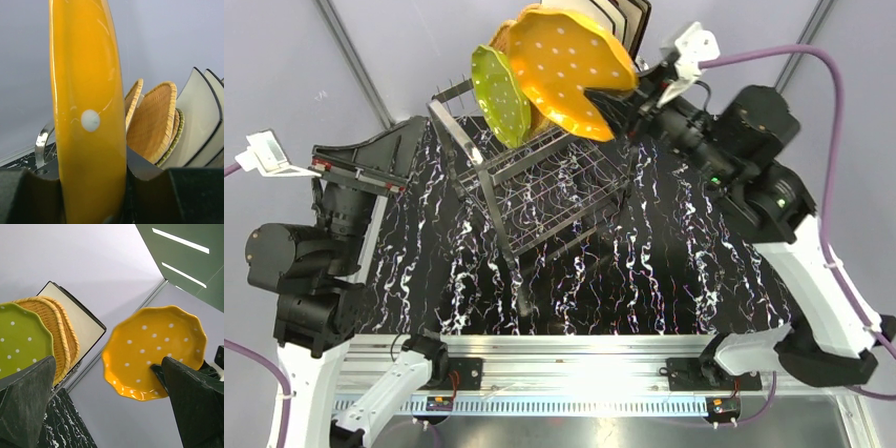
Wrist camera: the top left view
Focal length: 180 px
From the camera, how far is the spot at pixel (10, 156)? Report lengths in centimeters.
80.2 cm
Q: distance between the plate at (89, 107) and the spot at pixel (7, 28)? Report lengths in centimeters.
70.0 cm
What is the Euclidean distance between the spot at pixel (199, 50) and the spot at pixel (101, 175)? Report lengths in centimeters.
62.0 cm
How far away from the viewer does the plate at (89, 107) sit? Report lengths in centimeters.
6.2 cm
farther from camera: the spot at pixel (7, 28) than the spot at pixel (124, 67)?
no
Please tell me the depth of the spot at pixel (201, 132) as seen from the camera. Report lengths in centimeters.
29.9 cm
